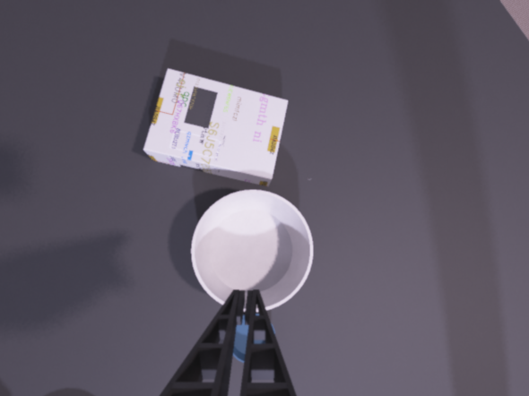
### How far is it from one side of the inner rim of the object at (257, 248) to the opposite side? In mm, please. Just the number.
98

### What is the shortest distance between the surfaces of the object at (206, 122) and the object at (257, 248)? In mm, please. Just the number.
17

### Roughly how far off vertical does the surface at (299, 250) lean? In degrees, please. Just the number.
17

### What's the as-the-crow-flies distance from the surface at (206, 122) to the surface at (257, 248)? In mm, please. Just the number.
129

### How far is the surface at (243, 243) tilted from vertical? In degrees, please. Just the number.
90

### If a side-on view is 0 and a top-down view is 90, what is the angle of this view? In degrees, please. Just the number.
77

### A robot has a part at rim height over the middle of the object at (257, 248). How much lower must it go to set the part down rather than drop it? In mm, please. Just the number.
39

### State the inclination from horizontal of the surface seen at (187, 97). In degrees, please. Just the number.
0

